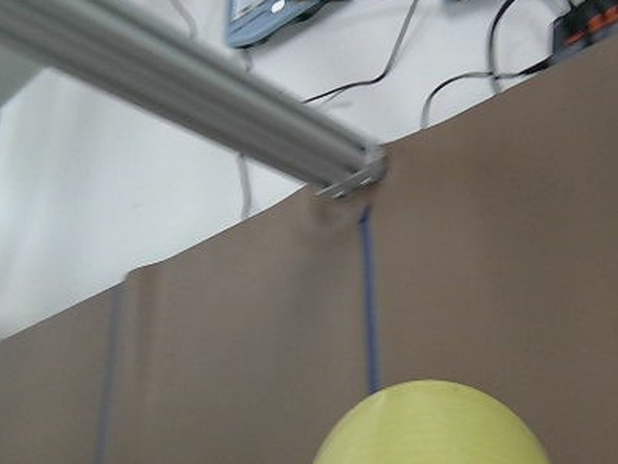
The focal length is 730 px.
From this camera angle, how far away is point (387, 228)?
61.5 cm

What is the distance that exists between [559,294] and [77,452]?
613 mm

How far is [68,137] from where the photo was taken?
4.678ft

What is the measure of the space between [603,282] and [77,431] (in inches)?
25.57

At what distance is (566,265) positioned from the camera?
0.484m

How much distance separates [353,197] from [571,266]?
227 mm

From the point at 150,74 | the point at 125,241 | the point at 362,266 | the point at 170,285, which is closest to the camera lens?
the point at 150,74

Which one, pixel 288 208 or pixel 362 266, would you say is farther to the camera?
pixel 288 208

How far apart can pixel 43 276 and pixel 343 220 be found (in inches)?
32.71

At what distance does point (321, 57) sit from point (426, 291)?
1.502ft

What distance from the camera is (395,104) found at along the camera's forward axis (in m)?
0.801

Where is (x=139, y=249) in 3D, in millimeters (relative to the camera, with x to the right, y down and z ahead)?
(-251, 25, 1108)

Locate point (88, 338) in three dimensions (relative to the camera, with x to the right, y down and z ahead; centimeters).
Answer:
(-26.9, 13.1, 92.4)

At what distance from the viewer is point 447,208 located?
57.3cm

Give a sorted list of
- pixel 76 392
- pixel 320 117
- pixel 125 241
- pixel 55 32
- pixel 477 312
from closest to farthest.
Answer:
pixel 55 32 → pixel 477 312 → pixel 320 117 → pixel 76 392 → pixel 125 241

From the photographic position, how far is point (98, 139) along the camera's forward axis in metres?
1.331

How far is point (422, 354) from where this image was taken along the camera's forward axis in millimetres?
551

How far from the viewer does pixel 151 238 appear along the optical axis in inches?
42.97

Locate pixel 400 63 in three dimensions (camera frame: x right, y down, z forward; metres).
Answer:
(0.103, -0.191, 0.816)

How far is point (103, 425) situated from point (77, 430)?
0.175 ft

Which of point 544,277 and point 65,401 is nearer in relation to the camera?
point 544,277

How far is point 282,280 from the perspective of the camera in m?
0.694

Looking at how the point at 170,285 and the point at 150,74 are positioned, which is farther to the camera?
the point at 170,285
